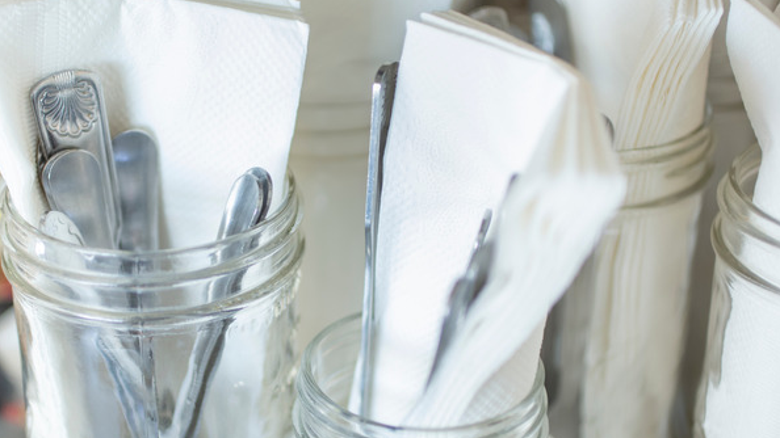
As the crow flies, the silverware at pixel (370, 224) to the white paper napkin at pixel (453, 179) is 0.034 meters.
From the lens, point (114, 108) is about 0.456 meters away.
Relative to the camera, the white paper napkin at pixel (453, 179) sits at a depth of 0.419 meters.
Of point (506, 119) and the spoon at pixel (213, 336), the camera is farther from the spoon at pixel (213, 336).
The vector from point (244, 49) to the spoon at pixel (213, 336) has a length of 0.088 meters.
